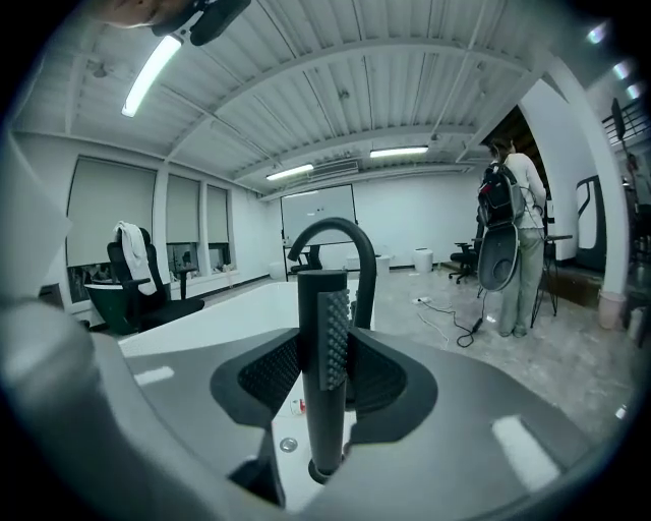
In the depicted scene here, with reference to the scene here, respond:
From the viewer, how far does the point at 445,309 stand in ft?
4.70

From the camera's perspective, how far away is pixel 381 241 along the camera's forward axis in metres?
3.98

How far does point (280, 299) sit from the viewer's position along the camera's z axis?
101.2 cm

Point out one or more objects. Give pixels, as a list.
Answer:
- round holder (322,471)
- person (531,265)

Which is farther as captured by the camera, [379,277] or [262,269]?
[262,269]

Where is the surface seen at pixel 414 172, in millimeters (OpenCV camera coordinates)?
(2309, -2177, 3469)

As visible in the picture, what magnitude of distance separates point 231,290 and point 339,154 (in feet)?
13.23

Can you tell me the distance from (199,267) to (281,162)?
2962mm

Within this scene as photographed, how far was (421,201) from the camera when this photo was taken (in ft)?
11.76

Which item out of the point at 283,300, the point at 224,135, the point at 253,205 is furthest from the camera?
the point at 253,205

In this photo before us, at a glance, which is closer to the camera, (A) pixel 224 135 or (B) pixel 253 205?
(A) pixel 224 135

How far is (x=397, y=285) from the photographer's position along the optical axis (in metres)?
2.62

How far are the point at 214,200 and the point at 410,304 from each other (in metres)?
4.56

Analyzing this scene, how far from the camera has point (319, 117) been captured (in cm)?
202.7

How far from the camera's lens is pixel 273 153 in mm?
2862

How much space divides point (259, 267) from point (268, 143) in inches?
129.40

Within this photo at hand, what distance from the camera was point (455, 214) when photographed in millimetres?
3335

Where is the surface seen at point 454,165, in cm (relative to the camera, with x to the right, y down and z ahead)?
(321.5, -226.8, 291.0)
